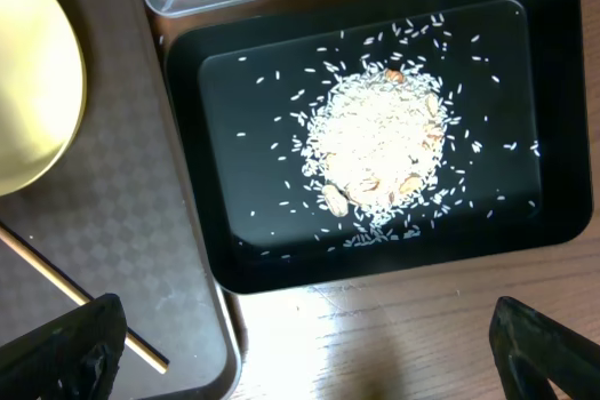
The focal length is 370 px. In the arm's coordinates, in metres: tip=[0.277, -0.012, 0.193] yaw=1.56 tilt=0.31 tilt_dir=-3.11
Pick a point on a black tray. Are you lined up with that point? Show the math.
Black tray: at (249, 126)
Where the gripper would land: (308, 207)
Error right in the image ≈ -0.046 m
Error up in the image ≈ 0.064 m
Image right, in the arm's axes = (cos(yaw), sin(yaw)) = (cos(1.56), sin(1.56)) = (0.011, 1.000)
Image up, in the arm's axes = (-sin(yaw), cos(yaw)) = (-1.000, 0.011)
Move = error right * image right + error up * image up = -0.046 * (0.011, 1.000) + 0.064 * (-1.000, 0.011) = (-0.065, -0.045) m
Target = tip + move = (0.277, -0.012) + (-0.065, -0.045) = (0.212, -0.057) m
Distance to move = sqrt((-0.065)^2 + (-0.045)^2) = 0.079 m
Lined up (within 0.02 m)? 0.079 >= 0.02, so no
